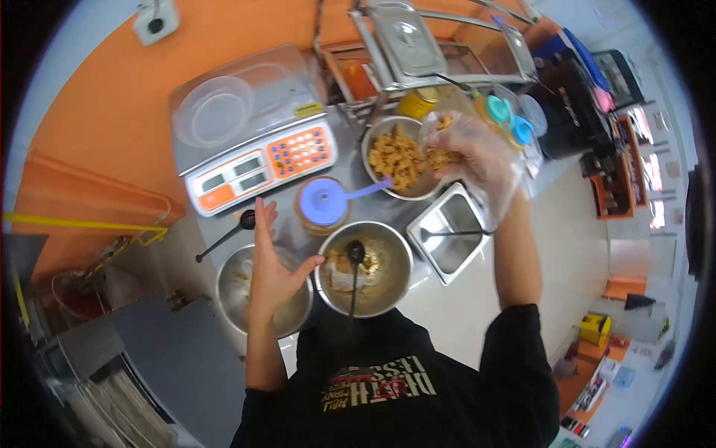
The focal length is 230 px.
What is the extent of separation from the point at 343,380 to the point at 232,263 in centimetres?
31.7

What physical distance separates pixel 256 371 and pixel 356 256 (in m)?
0.312

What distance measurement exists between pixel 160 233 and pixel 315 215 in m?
1.161

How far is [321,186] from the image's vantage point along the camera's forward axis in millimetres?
289

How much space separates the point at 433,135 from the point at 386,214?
1.113 ft

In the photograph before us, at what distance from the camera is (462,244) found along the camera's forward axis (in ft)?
1.804

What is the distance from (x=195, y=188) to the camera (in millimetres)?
376

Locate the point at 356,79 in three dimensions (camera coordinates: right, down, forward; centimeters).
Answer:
(0.3, -37.0, 50.8)

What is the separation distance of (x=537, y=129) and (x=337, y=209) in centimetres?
71.2

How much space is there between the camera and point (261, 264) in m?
0.294

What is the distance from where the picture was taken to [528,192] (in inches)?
26.86

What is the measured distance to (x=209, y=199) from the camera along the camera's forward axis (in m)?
0.401

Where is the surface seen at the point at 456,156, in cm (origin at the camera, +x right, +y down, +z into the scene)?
(13.6, -9.1, 28.0)

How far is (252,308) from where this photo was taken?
296mm

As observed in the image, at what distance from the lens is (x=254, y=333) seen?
0.962 ft

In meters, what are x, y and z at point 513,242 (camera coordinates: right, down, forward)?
(0.219, 0.027, 0.263)

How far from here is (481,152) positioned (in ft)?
0.740
